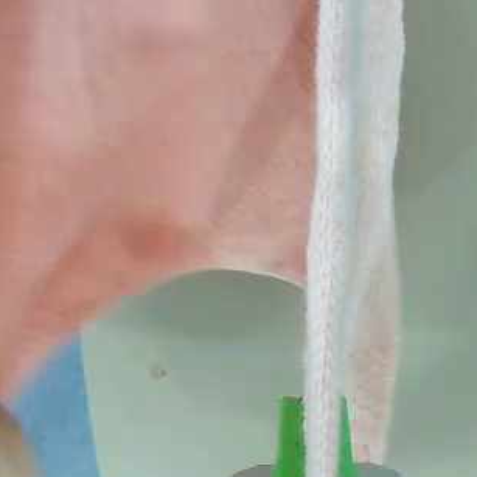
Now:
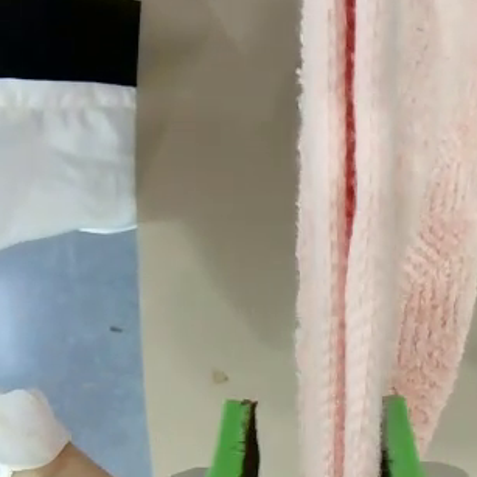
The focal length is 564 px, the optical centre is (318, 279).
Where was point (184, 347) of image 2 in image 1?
[124, 343]
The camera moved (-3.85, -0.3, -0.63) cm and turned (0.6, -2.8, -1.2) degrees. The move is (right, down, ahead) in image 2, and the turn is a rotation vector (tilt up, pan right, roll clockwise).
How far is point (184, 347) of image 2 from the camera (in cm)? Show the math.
In image 1: (124, 343)
Lens distortion: too large to triangulate
Depth by eye ≈ 61.9 cm
